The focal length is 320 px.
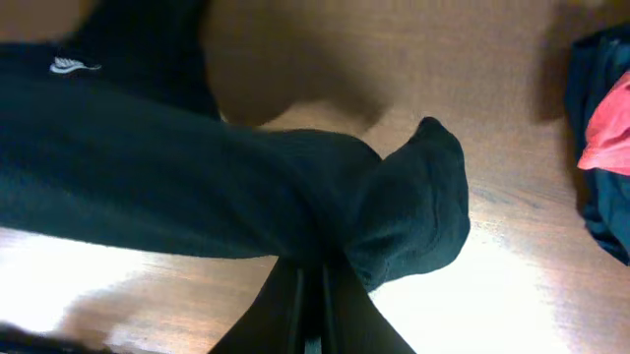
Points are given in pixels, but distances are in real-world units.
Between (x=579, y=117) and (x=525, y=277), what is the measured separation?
204mm

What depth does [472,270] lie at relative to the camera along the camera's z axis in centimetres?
41.1

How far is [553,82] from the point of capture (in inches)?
14.50

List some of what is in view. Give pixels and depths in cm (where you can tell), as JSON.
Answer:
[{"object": "shirt", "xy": [198, 187]}, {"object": "dark garment", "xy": [596, 69], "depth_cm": 31.8}]

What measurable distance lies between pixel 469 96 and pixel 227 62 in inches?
11.69

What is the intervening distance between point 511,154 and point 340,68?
23.3 centimetres

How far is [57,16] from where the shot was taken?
409 mm

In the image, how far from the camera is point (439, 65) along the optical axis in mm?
377

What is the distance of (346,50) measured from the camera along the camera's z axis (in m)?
0.384

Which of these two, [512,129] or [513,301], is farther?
[513,301]

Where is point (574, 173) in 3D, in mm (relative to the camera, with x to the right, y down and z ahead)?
(316, -3, 381)

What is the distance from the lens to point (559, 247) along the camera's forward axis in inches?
15.59

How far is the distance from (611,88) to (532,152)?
0.331ft

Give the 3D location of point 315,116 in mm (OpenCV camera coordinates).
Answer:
(4, -74, 399)

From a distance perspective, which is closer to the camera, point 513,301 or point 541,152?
point 541,152

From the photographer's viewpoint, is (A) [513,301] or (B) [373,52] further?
(A) [513,301]

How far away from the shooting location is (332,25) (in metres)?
0.381

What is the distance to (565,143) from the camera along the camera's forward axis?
0.377m
